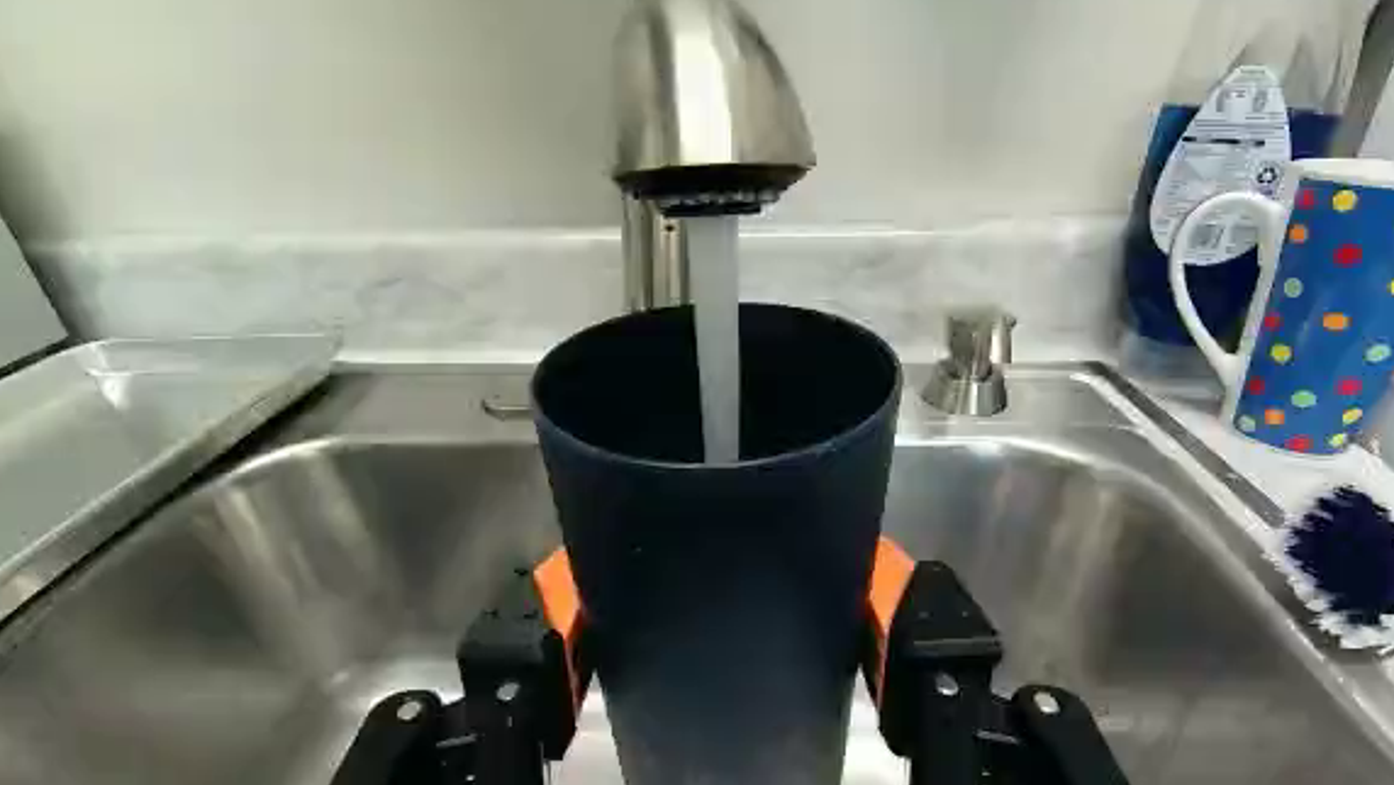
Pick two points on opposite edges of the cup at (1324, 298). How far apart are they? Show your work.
Actual span: about 15.3 cm
Edge pixels: (1324, 159), (1324, 454)
Apparent span = 454 - 159 = 295 px
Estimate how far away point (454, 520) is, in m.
0.39
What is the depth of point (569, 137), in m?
0.41
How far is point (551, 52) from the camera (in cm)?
38.5
